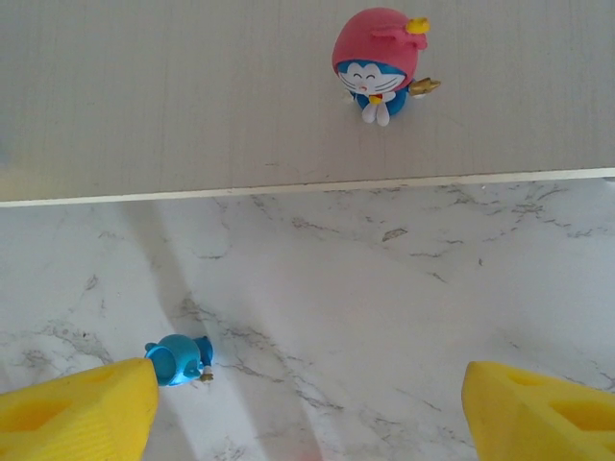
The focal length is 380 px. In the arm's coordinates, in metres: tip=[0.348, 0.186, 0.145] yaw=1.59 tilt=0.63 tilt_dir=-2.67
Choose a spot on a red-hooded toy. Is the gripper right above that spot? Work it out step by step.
Red-hooded toy: pixel (378, 60)
Going straight down, the gripper lands at: (380, 325)
Gap right in the image ≈ 0.016 m
Gap up in the image ≈ 0.096 m
Image right, in the arm's axes = (cos(yaw), sin(yaw)) = (cos(1.59), sin(1.59)) = (-0.019, 1.000)
Image up, in the arm's axes = (-sin(yaw), cos(yaw)) = (-1.000, -0.019)
Move = gap right × image right + gap up × image up = 0.016 × (-0.019, 1.000) + 0.096 × (-1.000, -0.019) = (-0.096, 0.014) m
Goal = tip + move = (0.348, 0.186) + (-0.096, 0.014) = (0.252, 0.200) m
Distance to move = √((-0.096)² + 0.014²) = 0.097 m
Lined up (within 0.02 m)? 0.097 ≥ 0.02, so no
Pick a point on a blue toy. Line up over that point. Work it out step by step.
Blue toy: pixel (179, 359)
Going straight down, the gripper lands at: (380, 325)
Gap right in the image ≈ -0.104 m
Gap up in the image ≈ -0.018 m
Image right, in the arm's axes = (cos(yaw), sin(yaw)) = (cos(1.59), sin(1.59)) = (-0.019, 1.000)
Image up, in the arm's axes = (-sin(yaw), cos(yaw)) = (-1.000, -0.019)
Move = gap right × image right + gap up × image up = -0.104 × (-0.019, 1.000) + (-0.018) × (-1.000, -0.019) = (0.020, -0.104) m
Goal = tip + move = (0.348, 0.186) + (0.020, -0.104) = (0.368, 0.082) m
Distance to move = √(0.020² + (-0.104)²) = 0.106 m
Lined up before moving (within 0.02 m)? 0.106 ≥ 0.02, so no
